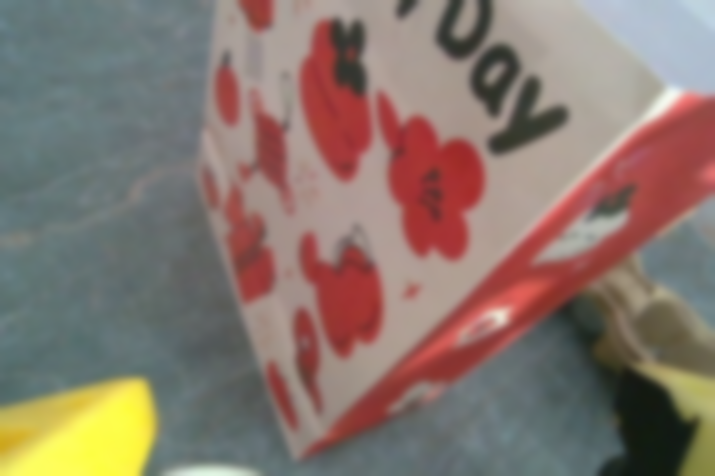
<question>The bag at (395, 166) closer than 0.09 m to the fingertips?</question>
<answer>Yes.</answer>
